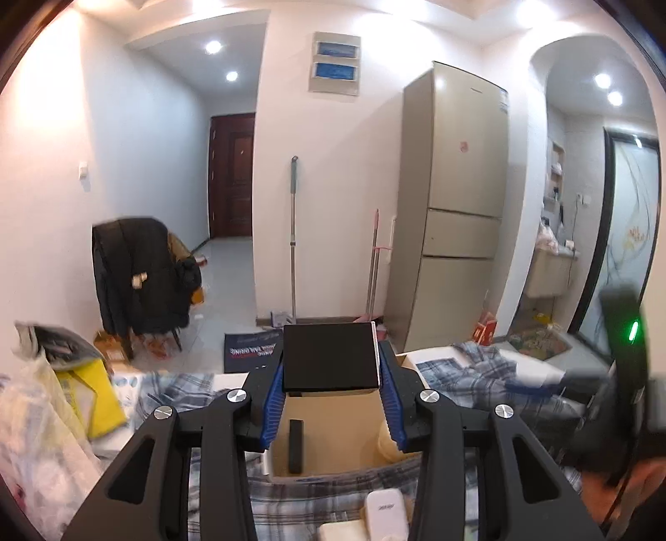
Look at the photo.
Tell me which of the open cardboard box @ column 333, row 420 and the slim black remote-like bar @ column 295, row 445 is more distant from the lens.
open cardboard box
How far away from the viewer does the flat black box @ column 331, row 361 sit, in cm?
10.1
